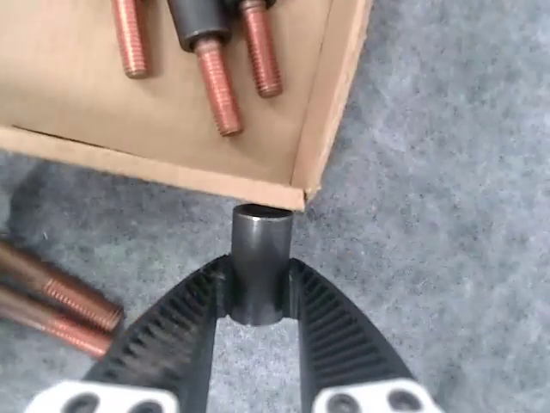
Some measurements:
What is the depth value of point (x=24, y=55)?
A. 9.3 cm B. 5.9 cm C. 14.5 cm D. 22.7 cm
C
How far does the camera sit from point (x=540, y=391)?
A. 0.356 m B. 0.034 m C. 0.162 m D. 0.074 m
C
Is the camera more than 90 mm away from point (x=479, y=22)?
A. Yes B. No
A
